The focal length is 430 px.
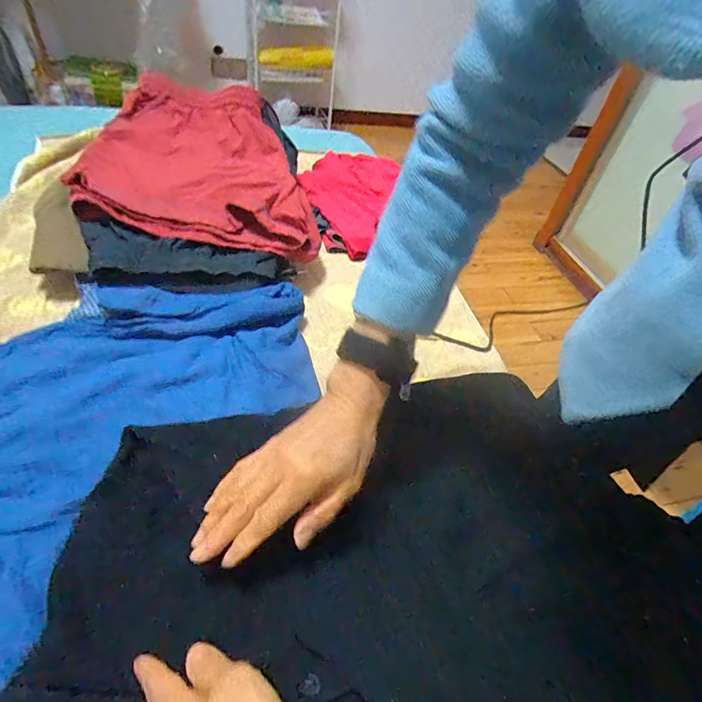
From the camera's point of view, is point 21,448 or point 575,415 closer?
point 21,448

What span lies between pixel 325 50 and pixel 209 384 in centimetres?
215.4

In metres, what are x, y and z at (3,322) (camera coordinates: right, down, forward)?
(-0.373, -0.031, 0.465)

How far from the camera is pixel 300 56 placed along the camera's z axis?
1950mm

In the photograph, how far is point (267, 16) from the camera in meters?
1.695

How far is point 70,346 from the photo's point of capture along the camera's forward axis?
1.454ft

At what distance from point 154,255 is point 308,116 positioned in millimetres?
2012

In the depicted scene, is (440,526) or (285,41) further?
(285,41)

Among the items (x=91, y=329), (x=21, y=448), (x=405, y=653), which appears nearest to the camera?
(x=21, y=448)

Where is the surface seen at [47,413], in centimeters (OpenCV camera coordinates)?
(-27.7, 5.7, 39.6)

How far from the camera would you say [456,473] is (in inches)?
20.22

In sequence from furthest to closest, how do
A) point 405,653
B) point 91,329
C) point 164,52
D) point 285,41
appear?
1. point 285,41
2. point 164,52
3. point 91,329
4. point 405,653

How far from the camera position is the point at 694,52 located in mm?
123

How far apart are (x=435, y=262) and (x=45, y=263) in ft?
1.431

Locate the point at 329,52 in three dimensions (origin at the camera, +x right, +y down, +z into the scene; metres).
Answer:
(-0.104, -1.426, 2.068)

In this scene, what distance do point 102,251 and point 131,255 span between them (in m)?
0.028

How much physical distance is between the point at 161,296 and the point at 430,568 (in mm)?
417

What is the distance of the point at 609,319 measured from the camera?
18.47 inches

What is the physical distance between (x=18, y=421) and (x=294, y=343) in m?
0.267

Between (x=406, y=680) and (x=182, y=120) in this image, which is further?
(x=182, y=120)

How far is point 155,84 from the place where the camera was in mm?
662

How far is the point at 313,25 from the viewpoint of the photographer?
73.80 inches

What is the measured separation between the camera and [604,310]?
1.571 feet
